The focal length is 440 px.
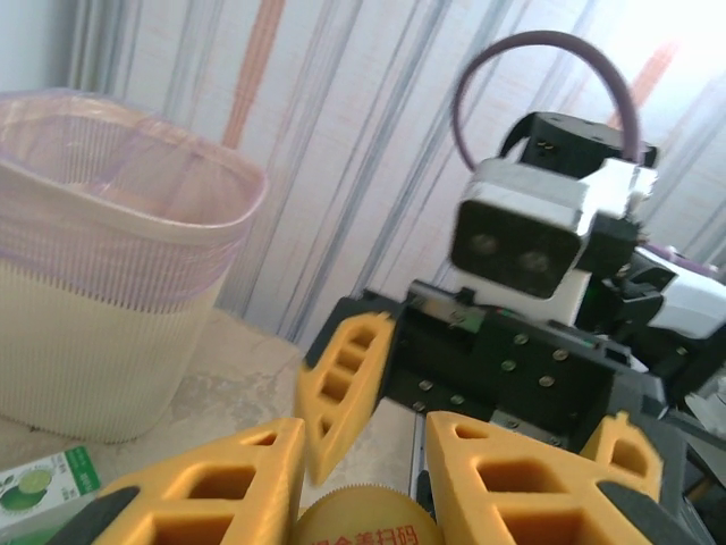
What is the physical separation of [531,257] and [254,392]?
0.568 meters

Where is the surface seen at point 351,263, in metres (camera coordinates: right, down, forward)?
(-0.013, -0.010, 0.773)

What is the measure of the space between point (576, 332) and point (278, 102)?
24.55 inches

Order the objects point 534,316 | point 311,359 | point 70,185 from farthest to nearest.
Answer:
point 70,185, point 534,316, point 311,359

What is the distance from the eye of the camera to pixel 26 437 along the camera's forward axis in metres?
0.459

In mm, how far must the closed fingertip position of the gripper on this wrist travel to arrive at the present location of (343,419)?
62

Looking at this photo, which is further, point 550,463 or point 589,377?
point 589,377

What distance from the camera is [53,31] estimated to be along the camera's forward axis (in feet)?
2.286

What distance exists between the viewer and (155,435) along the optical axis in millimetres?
523

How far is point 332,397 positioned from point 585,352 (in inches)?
3.95

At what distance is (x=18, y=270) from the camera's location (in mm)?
362

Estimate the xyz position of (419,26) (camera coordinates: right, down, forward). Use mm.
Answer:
(86, -345, 624)

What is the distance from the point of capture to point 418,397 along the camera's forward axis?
0.693 ft

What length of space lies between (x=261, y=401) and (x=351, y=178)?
36.9 cm

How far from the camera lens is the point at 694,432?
1118 mm

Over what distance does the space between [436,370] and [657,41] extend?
2.090 ft

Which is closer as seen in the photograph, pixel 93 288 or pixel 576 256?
pixel 576 256

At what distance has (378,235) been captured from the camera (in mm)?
747

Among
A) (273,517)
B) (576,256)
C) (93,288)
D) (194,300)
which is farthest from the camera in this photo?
(194,300)

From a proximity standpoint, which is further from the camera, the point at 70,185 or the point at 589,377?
the point at 70,185

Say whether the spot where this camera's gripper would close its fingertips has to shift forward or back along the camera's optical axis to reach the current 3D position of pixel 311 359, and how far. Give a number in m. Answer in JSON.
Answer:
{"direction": "forward", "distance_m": 0.073}

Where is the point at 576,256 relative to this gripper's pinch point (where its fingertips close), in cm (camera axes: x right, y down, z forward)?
(6.8, -3.9, 4.5)

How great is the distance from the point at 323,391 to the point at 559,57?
0.634 metres

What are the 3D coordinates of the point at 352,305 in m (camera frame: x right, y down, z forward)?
(-0.003, 0.015, 0.183)

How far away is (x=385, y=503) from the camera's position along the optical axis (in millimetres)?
83

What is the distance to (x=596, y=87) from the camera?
24.35 inches

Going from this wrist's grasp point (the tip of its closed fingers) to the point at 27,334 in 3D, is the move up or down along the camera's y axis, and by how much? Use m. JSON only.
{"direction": "down", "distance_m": 0.025}
